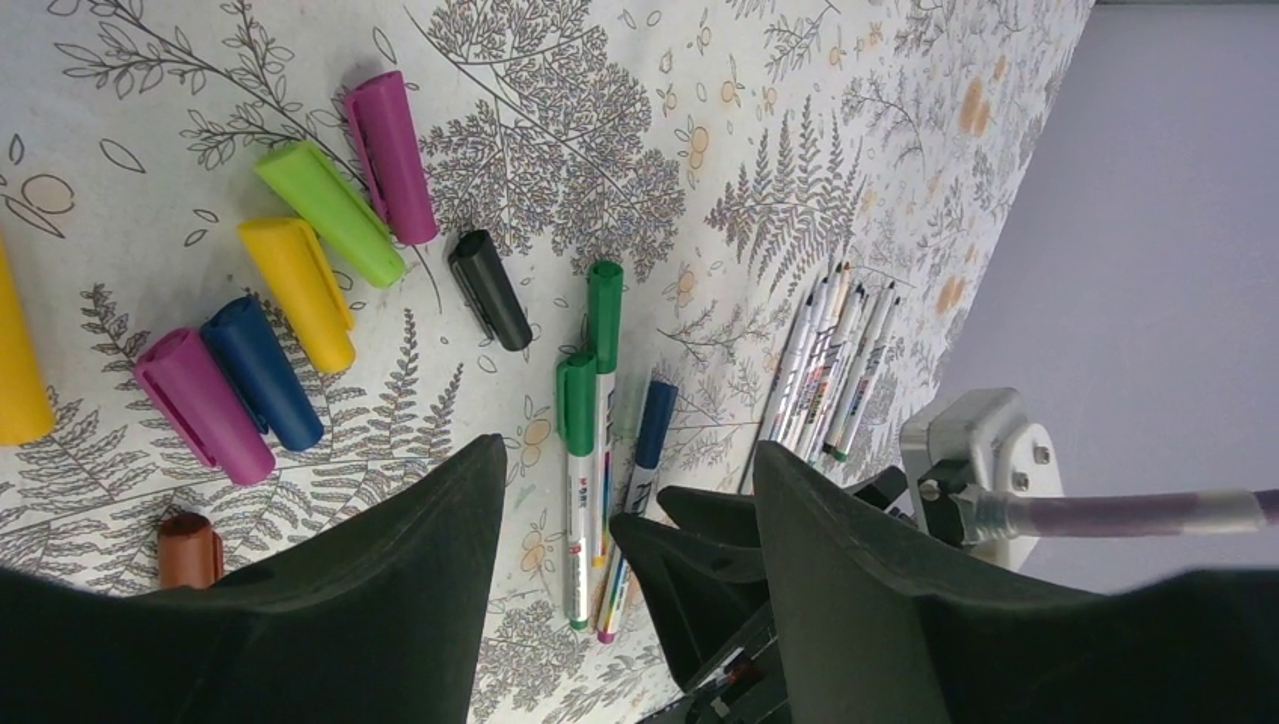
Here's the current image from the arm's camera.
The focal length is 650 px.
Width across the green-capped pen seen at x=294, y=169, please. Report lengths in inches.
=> ~0.5 in
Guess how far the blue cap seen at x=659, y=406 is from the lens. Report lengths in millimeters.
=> ~289 mm
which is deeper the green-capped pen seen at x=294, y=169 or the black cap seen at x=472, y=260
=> The black cap
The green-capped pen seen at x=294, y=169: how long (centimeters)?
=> ~4.0 cm
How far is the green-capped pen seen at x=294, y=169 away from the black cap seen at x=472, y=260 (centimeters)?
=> ~5.3 cm
